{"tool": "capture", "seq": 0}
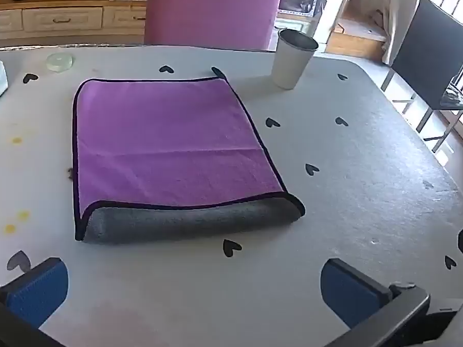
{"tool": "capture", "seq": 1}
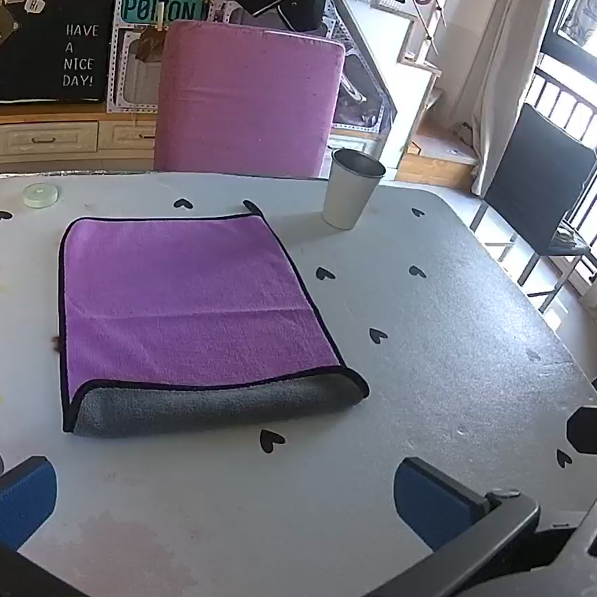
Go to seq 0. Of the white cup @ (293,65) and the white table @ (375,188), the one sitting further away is the white cup.
